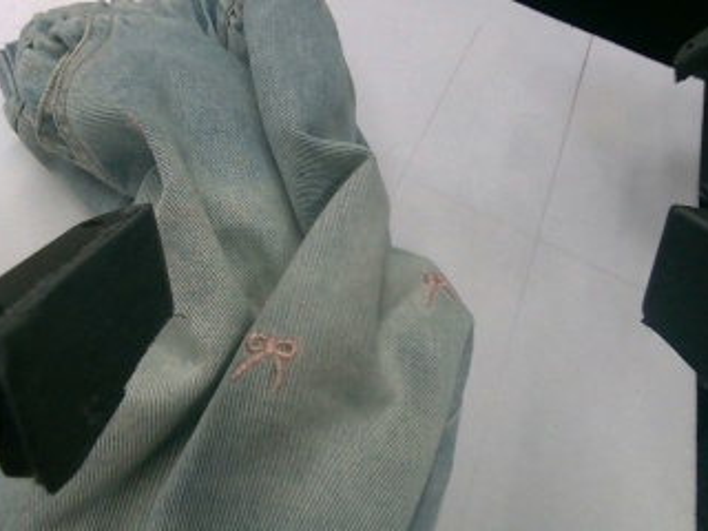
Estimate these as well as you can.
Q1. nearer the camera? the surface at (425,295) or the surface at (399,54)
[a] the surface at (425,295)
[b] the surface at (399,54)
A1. [a]

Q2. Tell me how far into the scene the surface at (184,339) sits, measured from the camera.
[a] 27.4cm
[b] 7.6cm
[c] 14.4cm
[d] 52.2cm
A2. [c]

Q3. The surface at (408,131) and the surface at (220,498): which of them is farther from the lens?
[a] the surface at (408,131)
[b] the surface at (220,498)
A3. [a]

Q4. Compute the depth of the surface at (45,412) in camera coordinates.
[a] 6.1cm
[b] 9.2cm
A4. [a]

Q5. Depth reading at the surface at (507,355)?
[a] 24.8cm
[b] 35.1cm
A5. [a]

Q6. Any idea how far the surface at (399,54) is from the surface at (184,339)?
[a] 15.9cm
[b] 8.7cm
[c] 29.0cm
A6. [c]

